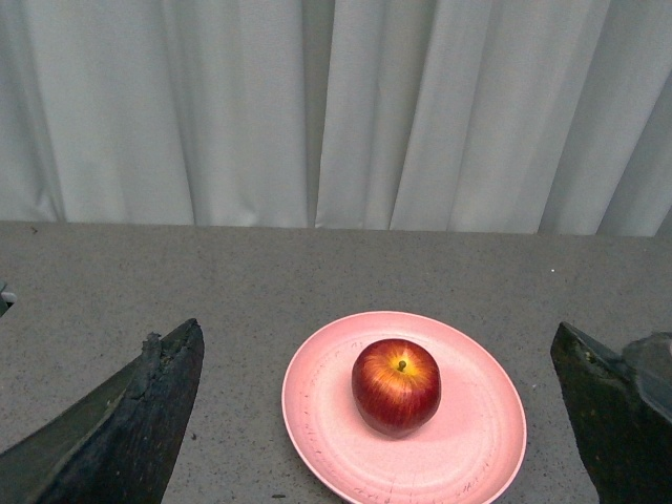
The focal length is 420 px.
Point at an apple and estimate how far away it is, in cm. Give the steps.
Position in the image: (395, 380)
Edge pixels: (395, 338), (395, 437)
Size in pixels = 437 - 338 = 99 px
Physical size: about 8.5 cm
Distance from the camera = focal length * physical size / size in pixels = 420 * 8.5 / 99 = 36.1 cm
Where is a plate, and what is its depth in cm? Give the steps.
Position in the image: (463, 457)
Edge pixels: (282, 407), (522, 407)
Size in pixels = 522 - 282 = 240 px
Physical size: about 22.4 cm
Distance from the camera = focal length * physical size / size in pixels = 420 * 22.4 / 240 = 39.2 cm
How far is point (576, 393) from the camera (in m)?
0.09
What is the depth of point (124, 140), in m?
0.60
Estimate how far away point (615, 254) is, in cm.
69.7
